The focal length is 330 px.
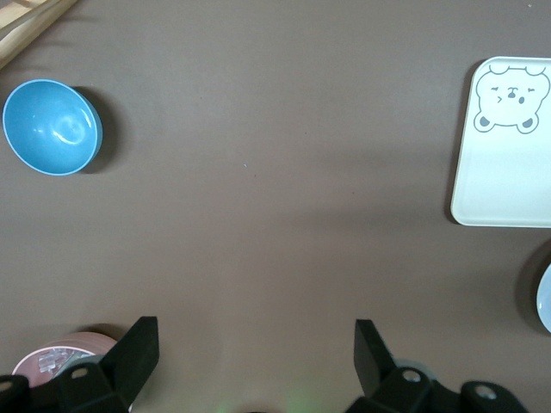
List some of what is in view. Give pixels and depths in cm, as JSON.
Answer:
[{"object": "blue bowl", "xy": [51, 126], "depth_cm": 51.1}, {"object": "tray", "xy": [507, 172], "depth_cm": 54.8}, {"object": "pink bowl", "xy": [65, 358], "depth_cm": 57.5}]

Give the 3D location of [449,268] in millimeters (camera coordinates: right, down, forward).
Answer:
(307, 105, 594)

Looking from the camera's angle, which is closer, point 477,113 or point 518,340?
point 477,113

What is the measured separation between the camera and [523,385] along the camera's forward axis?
65.7 centimetres

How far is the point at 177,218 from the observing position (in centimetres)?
56.6

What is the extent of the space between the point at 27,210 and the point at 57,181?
76 mm

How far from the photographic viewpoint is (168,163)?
1.781 feet

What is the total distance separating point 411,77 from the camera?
1.686ft

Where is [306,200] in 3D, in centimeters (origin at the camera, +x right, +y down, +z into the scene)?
(4.7, -1.7, 56.0)

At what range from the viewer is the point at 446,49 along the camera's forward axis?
0.51 meters

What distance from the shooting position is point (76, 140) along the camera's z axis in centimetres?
52.0

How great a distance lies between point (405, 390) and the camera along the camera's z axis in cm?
10.0

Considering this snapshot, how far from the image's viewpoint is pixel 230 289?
1.967 feet

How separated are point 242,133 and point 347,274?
303mm

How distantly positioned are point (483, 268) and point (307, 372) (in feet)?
1.24

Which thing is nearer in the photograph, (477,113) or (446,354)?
(477,113)

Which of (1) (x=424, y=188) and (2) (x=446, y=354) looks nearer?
(1) (x=424, y=188)

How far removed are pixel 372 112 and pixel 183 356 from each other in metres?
0.56
